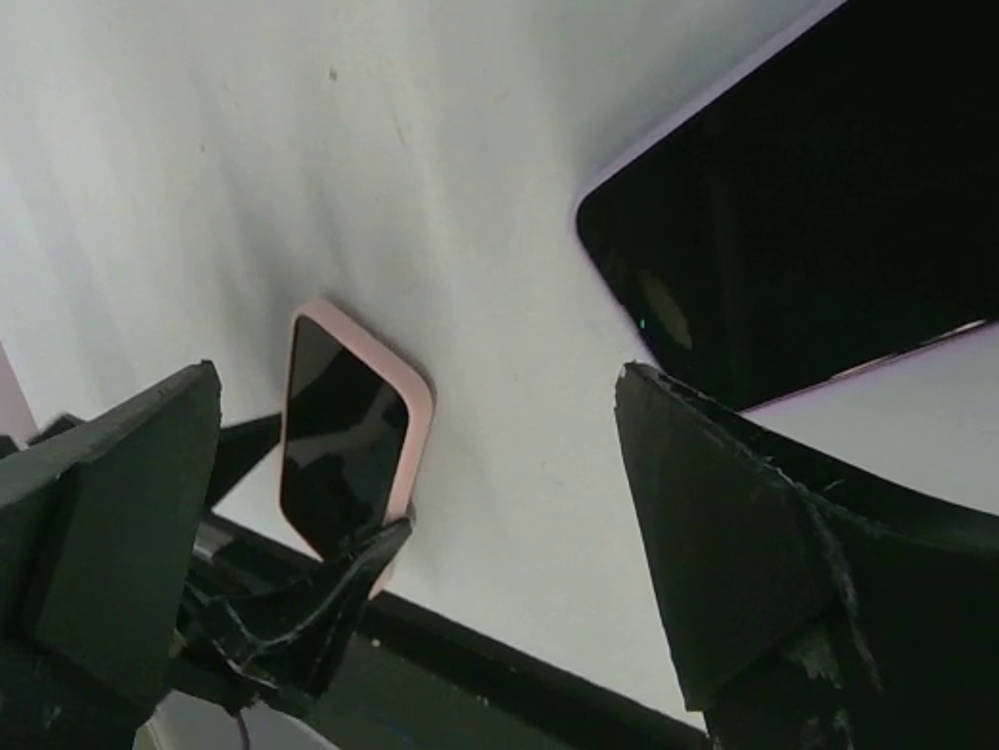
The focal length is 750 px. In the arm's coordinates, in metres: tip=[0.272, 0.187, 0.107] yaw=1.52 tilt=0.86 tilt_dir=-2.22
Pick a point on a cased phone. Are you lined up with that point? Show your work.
Cased phone: pixel (344, 453)
Where the gripper would land if it went straight down: (624, 264)
Gap right in the picture ≈ -0.128 m
Gap up in the picture ≈ -0.131 m
Picture right, in the arm's axes = (cos(yaw), sin(yaw)) = (cos(1.52), sin(1.52)) = (0.051, 0.999)
Picture up, in the arm's axes = (-sin(yaw), cos(yaw)) = (-0.999, 0.051)
Move = gap right * picture right + gap up * picture up = -0.128 * (0.051, 0.999) + (-0.131) * (-0.999, 0.051) = (0.124, -0.135) m
New position = tip + move = (0.272, 0.187) + (0.124, -0.135) = (0.396, 0.052) m
Length of the move = sqrt(0.124^2 + (-0.135)^2) = 0.183 m
Lined up (within 0.02 m)? 0.183 >= 0.02, so no
